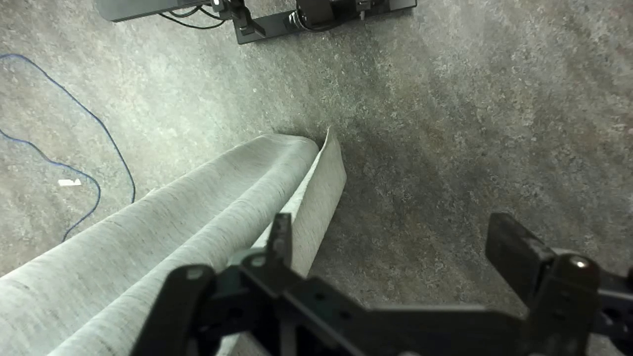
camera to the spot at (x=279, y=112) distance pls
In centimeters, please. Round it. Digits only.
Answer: 138
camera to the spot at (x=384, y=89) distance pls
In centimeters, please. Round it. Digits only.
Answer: 131
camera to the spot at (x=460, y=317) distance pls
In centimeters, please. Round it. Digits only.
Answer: 9
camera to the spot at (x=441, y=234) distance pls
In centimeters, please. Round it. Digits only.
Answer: 141
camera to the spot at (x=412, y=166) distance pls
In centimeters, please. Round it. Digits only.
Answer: 136
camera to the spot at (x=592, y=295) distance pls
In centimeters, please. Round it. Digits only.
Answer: 9
